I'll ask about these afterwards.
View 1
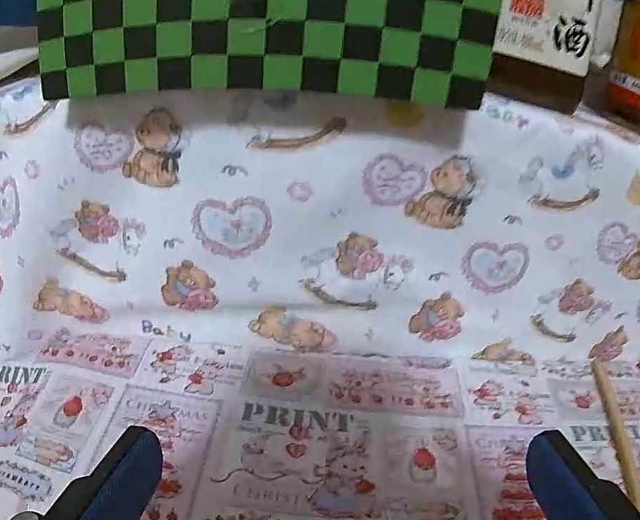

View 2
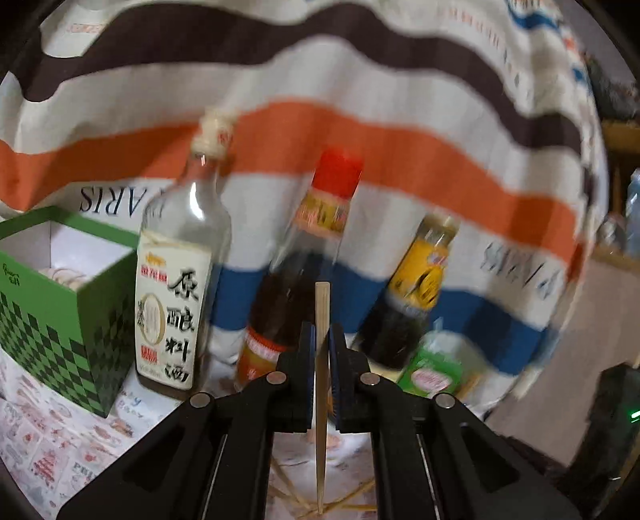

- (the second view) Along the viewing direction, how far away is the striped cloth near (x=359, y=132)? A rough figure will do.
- 203 millimeters
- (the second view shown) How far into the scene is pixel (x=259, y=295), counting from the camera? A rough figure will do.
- 200 millimeters
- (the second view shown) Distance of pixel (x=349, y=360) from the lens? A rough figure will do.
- 92 millimeters
